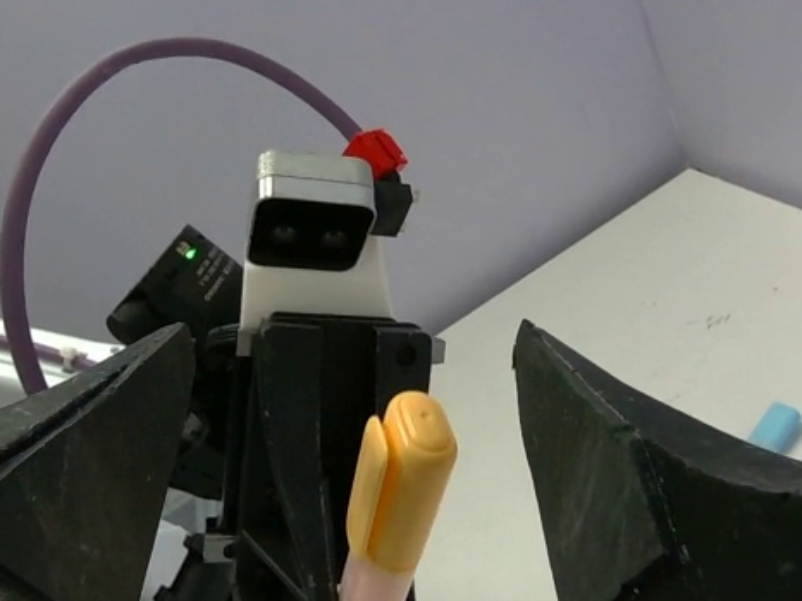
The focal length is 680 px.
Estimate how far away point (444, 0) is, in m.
0.77
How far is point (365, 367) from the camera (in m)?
0.24
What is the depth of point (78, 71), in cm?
68.7
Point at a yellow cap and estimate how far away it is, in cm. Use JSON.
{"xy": [408, 448], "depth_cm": 14.7}
